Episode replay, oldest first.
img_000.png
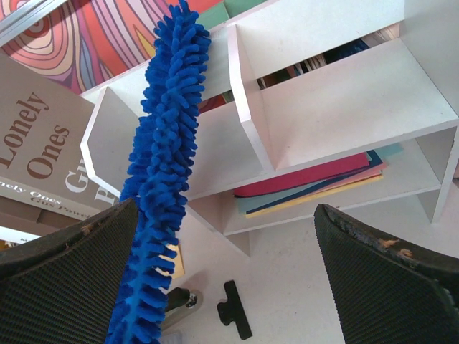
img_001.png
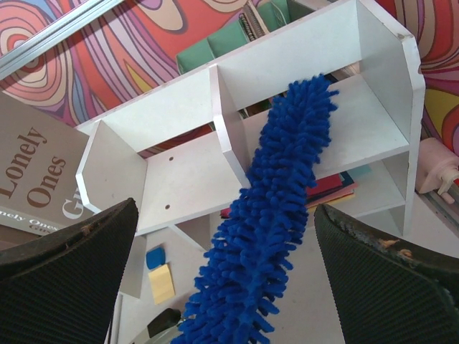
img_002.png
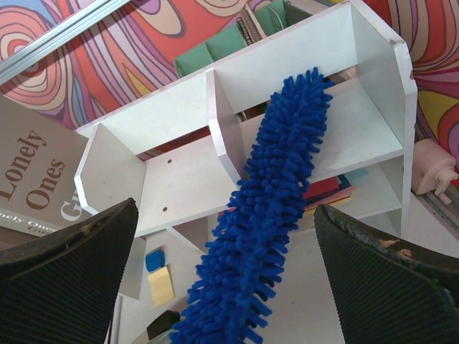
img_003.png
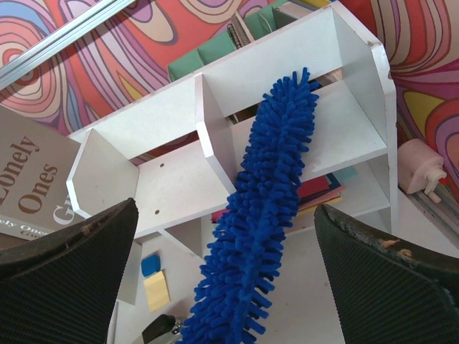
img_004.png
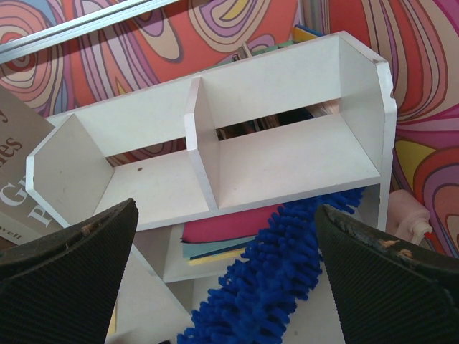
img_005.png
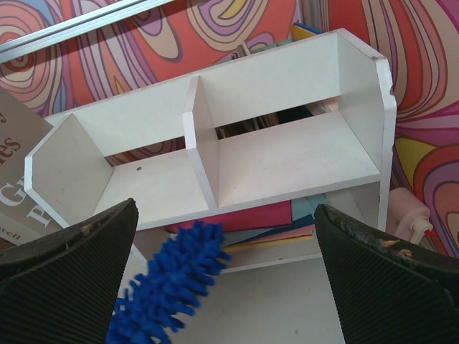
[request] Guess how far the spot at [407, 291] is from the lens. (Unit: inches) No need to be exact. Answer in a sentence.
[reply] As far as I can tell, the spot at [407, 291] is 3 inches from the camera.
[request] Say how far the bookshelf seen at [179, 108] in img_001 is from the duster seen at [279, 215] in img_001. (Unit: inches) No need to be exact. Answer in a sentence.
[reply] The bookshelf seen at [179, 108] in img_001 and the duster seen at [279, 215] in img_001 are 9 inches apart.
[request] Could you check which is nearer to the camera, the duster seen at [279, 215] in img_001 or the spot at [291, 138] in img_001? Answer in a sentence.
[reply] Of the duster seen at [279, 215] in img_001 and the spot at [291, 138] in img_001, the shallower in depth is the duster seen at [279, 215] in img_001.
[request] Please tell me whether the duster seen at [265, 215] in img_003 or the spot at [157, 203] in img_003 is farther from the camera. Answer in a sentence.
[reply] Measured from the camera, the farther of the duster seen at [265, 215] in img_003 and the spot at [157, 203] in img_003 is the spot at [157, 203] in img_003.
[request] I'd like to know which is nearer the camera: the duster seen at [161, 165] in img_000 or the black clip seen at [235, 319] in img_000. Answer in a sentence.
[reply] Comparing how far the duster seen at [161, 165] in img_000 and the black clip seen at [235, 319] in img_000 are from the camera, the nearer is the duster.
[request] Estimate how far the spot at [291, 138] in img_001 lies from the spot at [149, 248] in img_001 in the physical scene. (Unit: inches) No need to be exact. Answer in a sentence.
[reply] The real-world distance between the spot at [149, 248] in img_001 and the spot at [291, 138] in img_001 is approximately 21 inches.
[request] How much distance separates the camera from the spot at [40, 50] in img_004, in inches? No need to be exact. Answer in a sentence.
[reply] Measured from the camera, the spot at [40, 50] in img_004 is 24 inches away.
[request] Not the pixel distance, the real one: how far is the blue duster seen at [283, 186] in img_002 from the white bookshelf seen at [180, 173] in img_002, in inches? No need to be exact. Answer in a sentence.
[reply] The distance separating the blue duster seen at [283, 186] in img_002 and the white bookshelf seen at [180, 173] in img_002 is roughly 8 inches.
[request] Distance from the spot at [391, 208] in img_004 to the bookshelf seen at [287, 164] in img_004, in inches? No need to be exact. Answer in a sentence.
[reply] The vector from the bookshelf seen at [287, 164] in img_004 to the spot at [391, 208] in img_004 has a length of 10 inches.
